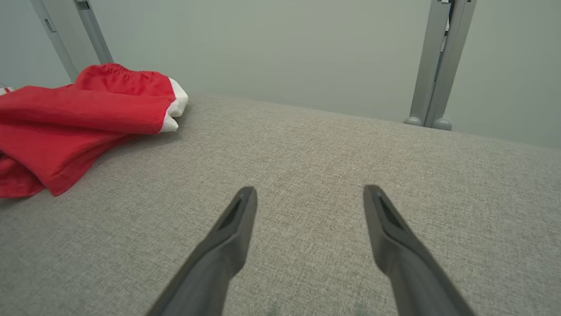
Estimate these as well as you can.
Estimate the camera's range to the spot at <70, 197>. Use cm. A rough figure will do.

I'd estimate 23cm.

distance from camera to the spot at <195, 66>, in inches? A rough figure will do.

Estimated at 28in.

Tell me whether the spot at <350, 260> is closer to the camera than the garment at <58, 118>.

yes

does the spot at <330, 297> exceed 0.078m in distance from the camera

yes

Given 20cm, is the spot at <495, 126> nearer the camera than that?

no

